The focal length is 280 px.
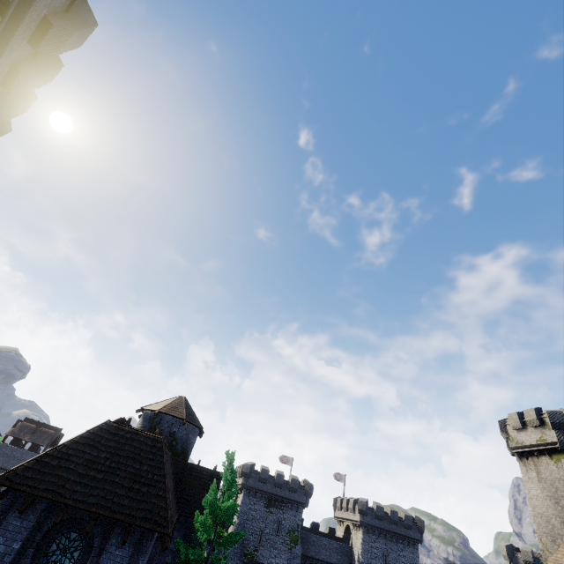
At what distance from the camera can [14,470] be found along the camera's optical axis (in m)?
11.4

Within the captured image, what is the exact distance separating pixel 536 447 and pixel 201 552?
37527 millimetres

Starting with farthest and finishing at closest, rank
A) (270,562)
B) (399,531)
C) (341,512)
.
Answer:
(341,512) > (399,531) > (270,562)

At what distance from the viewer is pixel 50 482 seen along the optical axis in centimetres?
1143

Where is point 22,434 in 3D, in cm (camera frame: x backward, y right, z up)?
(-4300, -3957, -2318)

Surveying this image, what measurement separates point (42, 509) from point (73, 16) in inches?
695

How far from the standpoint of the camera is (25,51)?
9.38m

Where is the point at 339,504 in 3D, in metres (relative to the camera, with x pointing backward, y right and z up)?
(-51.66, 10.57, -40.76)

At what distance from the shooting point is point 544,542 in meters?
28.4

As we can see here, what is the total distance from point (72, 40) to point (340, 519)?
67.8 metres

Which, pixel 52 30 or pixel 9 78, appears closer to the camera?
pixel 52 30

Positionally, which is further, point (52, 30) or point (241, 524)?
point (241, 524)

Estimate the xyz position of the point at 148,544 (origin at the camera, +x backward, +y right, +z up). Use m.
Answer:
(-11.30, -5.35, -10.50)

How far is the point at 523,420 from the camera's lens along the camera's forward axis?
33.7 metres

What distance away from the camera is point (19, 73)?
9727 mm

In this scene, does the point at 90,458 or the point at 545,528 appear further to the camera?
the point at 545,528

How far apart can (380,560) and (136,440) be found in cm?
5011

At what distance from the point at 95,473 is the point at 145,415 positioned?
13.8m

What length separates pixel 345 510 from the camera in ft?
162

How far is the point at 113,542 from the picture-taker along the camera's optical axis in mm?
10930

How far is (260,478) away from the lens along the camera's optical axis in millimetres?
44156

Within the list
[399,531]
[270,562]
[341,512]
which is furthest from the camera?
[341,512]

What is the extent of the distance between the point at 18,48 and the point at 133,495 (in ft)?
55.4
